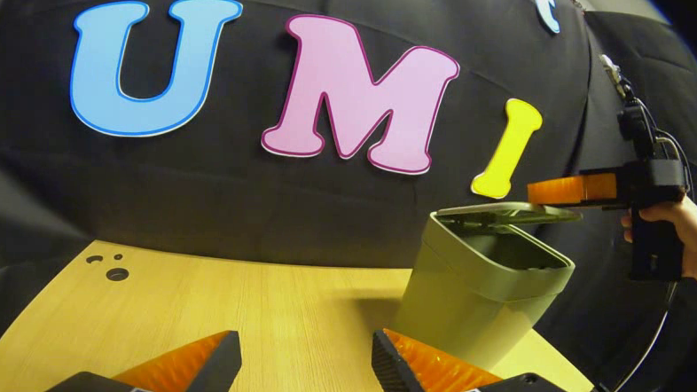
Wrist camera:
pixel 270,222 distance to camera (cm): 55.9
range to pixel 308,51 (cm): 43.0
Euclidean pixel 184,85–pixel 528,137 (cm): 80.1
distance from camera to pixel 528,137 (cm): 64.5
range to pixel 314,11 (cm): 39.9
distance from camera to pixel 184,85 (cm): 37.6
